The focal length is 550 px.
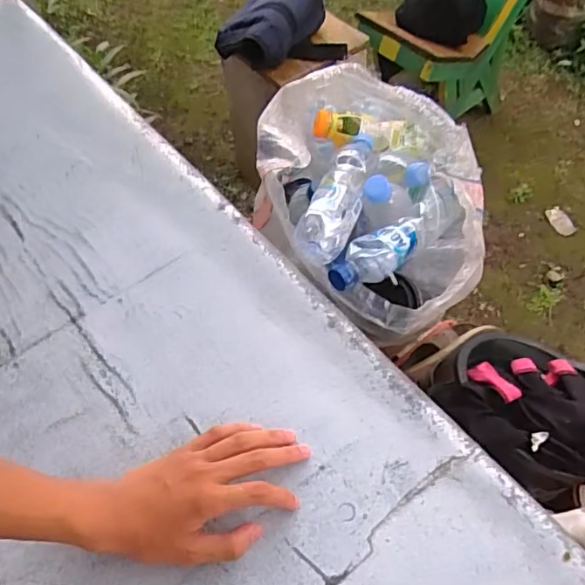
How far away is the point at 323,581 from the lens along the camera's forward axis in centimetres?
44.0

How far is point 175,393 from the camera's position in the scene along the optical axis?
1.730 ft

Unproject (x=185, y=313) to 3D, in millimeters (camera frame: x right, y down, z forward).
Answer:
(-110, 21, 568)

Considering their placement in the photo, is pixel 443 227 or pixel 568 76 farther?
pixel 568 76

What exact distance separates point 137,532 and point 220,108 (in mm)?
1831

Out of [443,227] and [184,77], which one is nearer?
[443,227]

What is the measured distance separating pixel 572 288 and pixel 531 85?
3.442 ft

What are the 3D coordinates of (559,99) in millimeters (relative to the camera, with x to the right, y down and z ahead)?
(1069, -775, 2216)

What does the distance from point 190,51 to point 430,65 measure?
1062mm

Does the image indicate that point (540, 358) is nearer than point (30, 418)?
No

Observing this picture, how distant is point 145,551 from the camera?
1.393 ft

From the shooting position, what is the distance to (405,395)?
514 millimetres

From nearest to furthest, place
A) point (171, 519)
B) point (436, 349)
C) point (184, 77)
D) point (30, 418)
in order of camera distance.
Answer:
point (171, 519) < point (30, 418) < point (436, 349) < point (184, 77)

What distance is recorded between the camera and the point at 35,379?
0.535m

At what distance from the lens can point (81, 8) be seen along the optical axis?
2369 millimetres

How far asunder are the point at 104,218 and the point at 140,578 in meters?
0.375

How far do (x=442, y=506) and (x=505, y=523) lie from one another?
0.052m

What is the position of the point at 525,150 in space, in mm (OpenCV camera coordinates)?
(844, -514, 2005)

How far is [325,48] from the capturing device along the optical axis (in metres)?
1.312

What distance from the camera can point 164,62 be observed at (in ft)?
7.171

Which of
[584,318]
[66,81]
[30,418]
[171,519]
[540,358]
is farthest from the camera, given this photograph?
[584,318]

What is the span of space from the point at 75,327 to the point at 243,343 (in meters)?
0.174

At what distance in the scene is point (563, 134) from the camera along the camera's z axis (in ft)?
6.862
